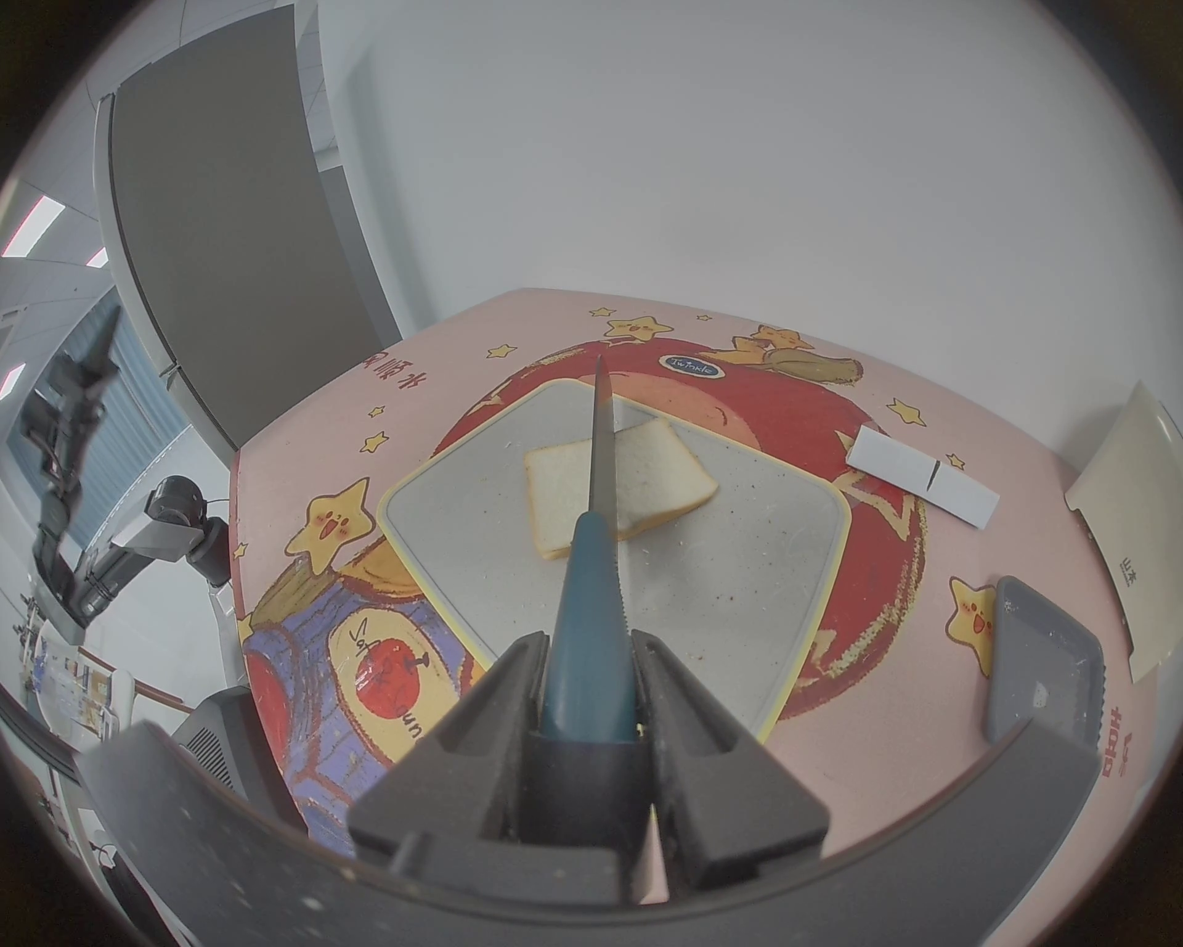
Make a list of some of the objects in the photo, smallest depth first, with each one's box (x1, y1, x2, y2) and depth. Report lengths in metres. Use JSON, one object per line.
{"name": "gray plastic tray", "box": [378, 380, 850, 739], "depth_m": 0.142}
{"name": "bread slice", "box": [524, 417, 718, 559], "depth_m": 0.179}

